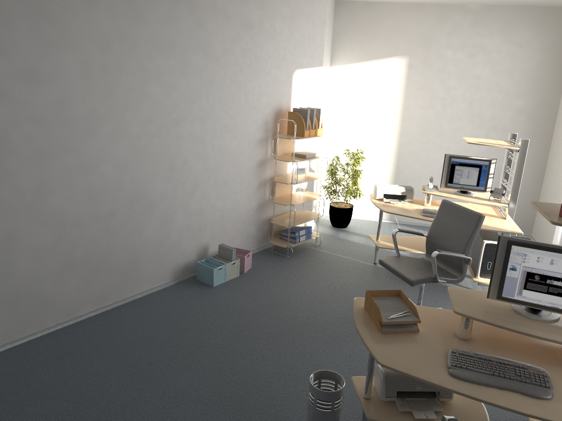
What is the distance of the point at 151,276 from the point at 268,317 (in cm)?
120

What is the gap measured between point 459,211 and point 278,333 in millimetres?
1860

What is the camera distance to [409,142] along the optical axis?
6799mm

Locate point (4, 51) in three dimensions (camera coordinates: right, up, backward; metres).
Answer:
(-1.82, 1.05, -3.20)

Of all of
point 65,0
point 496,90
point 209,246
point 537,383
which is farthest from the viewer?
point 496,90

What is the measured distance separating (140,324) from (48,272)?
33.1 inches

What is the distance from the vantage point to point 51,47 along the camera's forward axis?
3427 millimetres

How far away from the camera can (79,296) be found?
4048mm

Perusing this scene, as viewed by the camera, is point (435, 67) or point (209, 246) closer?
point (209, 246)

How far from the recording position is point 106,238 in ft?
13.5

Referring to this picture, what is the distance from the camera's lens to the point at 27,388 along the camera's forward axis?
3218 millimetres

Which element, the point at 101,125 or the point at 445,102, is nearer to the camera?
the point at 101,125

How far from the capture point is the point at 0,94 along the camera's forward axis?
128 inches

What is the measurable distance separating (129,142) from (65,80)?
72 centimetres

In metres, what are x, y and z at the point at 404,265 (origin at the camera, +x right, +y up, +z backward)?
(1.05, -0.47, -4.16)

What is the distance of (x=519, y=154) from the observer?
15.7 feet

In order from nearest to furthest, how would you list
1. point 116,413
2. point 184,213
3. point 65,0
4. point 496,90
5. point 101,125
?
point 116,413
point 65,0
point 101,125
point 184,213
point 496,90

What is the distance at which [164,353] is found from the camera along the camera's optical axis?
368 centimetres

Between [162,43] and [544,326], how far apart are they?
3.50 metres

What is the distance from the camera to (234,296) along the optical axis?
4637mm

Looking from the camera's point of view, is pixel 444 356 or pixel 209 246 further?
pixel 209 246

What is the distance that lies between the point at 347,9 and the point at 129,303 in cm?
469

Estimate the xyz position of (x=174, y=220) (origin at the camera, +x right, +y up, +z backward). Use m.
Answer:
(-1.02, -0.10, -4.67)
